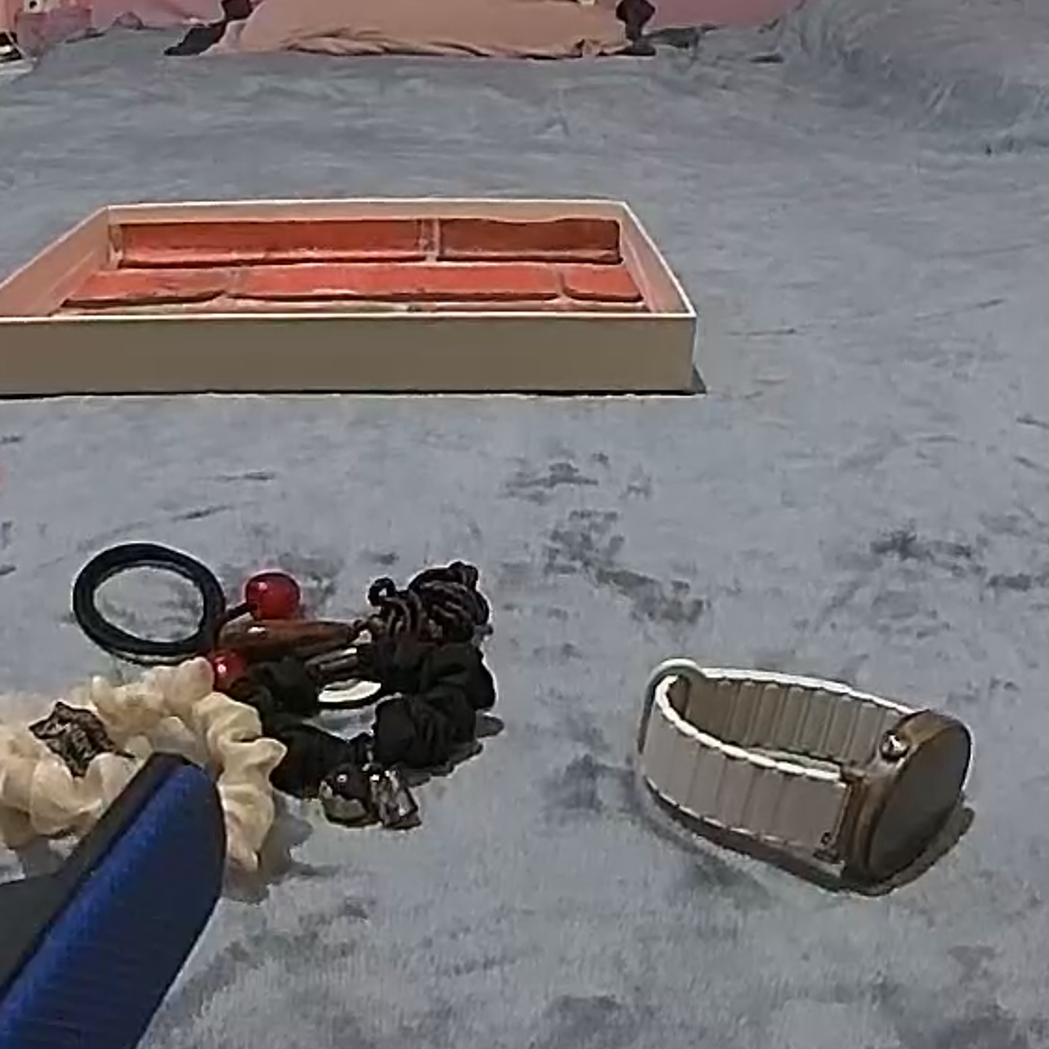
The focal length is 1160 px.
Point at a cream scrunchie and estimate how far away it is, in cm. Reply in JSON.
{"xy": [12, 788], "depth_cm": 20.0}
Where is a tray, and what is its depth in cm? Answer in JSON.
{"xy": [499, 318], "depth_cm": 47.9}
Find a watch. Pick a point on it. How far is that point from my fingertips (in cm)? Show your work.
Where the fingertips would meet: pixel (699, 757), depth ≈ 12.9 cm
Watch: pixel (831, 781), depth ≈ 25.1 cm
Ahead = object depth - fingertip depth = 25.1 - 12.9 = 12.2 cm
Right of the fingertips ≈ 3.1 cm
Down from the fingertips ≈ 4.0 cm
Distance = √(ahead² + right² + down²) = √(12.2² + 3.1² + 4.0²) = 13.2 cm
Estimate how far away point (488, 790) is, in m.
0.270
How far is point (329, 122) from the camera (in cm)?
111.8
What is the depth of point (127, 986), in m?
0.082
